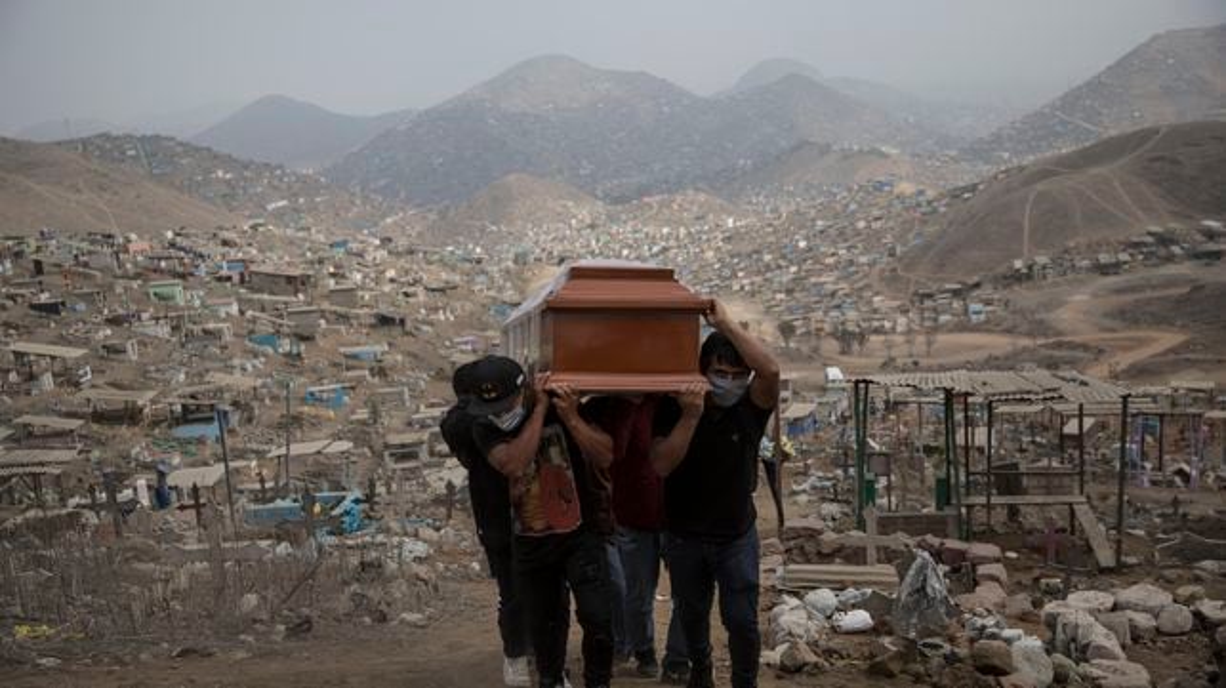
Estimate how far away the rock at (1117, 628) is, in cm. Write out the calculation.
Endpoints: (1100, 613), (1131, 644)
Real size ≈ 25.5 cm
Apparent size = √((1131 - 1100)² + (644 - 613)²) = 44 px
Focal length ≈ 1000 px
Depth = focal length · real size / apparent size = 1000 · 25.5 / 44 = 579.5 cm
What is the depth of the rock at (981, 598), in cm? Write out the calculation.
Endpoints: (955, 597), (1006, 599)
Real size ≈ 32.0 cm
Apparent size = √((1006 - 955)² + (599 - 597)²) = 51 px
Depth = focal length · real size / apparent size = 1000 · 32.0 / 51 = 627.5 cm
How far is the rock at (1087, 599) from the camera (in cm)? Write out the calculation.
Endpoints: (1065, 601), (1115, 601)
Real size ≈ 30.4 cm
Apparent size = 1115 - 1065 = 50 px
Depth = focal length · real size / apparent size = 1000 · 30.4 / 50 = 608.0 cm
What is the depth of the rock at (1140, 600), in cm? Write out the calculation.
Endpoints: (1114, 593), (1173, 602)
Real size ≈ 36.7 cm
Apparent size = √((1173 - 1114)² + (602 - 593)²) = 60 px
Depth = focal length · real size / apparent size = 1000 · 36.7 / 60 = 611.7 cm
